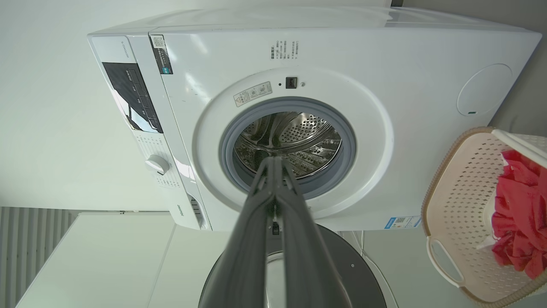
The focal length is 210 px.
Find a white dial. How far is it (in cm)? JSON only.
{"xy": [156, 164], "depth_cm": 51.8}
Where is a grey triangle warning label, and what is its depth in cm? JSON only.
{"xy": [261, 90], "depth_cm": 42.5}
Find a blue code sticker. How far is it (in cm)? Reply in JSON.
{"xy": [399, 223], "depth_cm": 69.3}
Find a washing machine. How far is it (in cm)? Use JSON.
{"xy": [344, 89], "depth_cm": 42.2}
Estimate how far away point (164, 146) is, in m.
0.50
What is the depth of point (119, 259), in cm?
145.7
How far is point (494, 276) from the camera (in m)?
0.40
